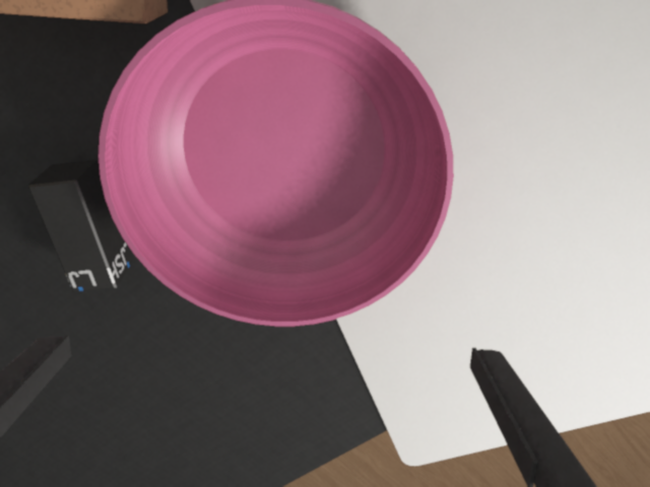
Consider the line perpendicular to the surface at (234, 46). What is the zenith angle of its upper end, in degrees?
36

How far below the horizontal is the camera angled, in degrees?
60

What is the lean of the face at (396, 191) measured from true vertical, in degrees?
48

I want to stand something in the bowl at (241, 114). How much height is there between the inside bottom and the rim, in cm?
3

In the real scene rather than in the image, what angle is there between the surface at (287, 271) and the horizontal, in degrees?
46

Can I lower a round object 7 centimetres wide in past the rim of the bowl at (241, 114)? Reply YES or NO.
YES

